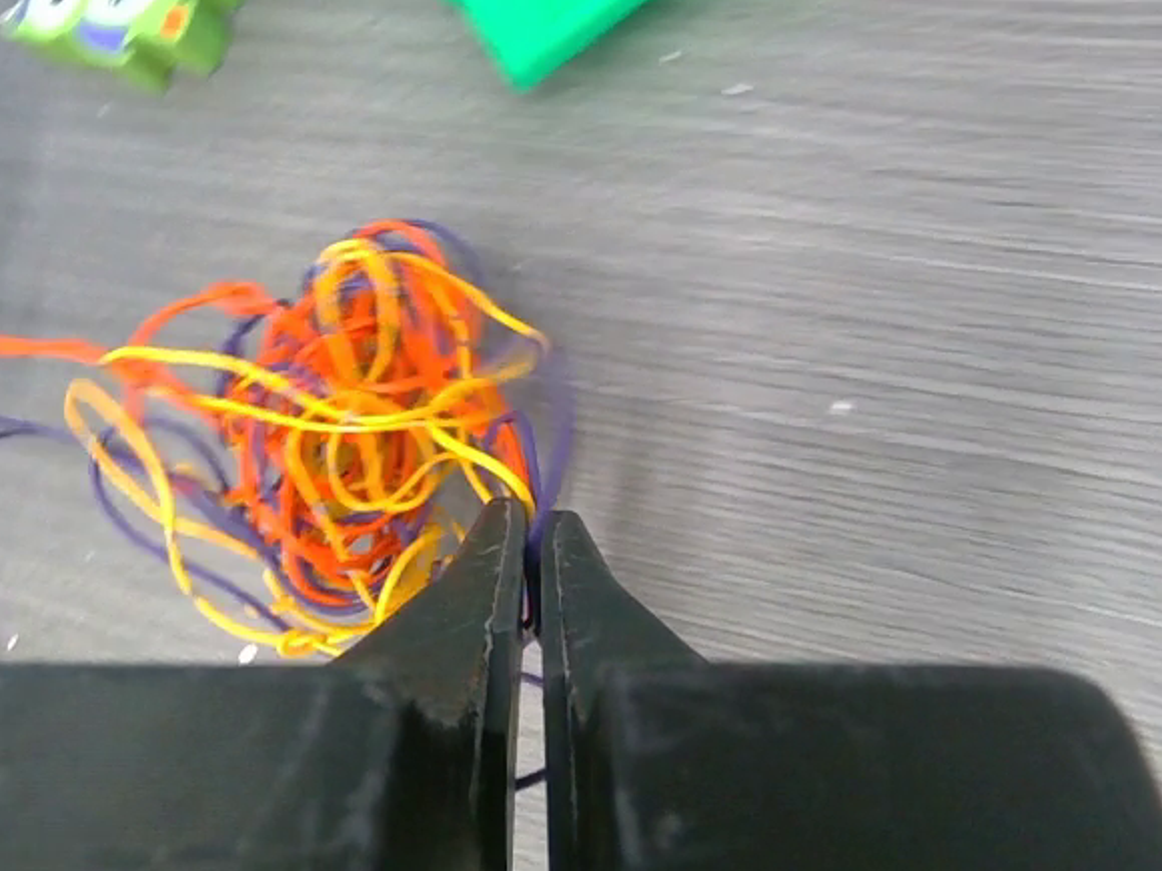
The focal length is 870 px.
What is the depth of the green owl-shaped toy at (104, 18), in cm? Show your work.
Actual size ≈ 7.3 cm
Edge pixels: (7, 18), (227, 18)
Size in pixels = 227 - 7 = 220 px
Distance from the camera = focal length × actual size / size in pixels = 870 × 7.3 / 220 = 28.9 cm
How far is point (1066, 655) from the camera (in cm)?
19.5
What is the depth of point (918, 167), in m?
0.219
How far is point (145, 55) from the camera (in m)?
0.268
